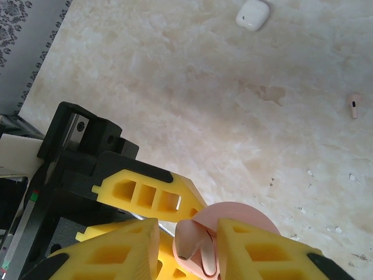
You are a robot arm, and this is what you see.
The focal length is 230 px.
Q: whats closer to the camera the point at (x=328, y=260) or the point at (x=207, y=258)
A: the point at (x=328, y=260)
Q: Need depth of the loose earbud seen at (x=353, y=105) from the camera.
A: about 0.303 m
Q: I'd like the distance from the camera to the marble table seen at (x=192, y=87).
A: about 0.403 m
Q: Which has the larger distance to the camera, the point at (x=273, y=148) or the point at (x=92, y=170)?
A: the point at (x=273, y=148)
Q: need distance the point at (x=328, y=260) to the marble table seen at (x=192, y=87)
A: about 0.366 m
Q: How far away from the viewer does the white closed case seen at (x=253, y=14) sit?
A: about 0.358 m
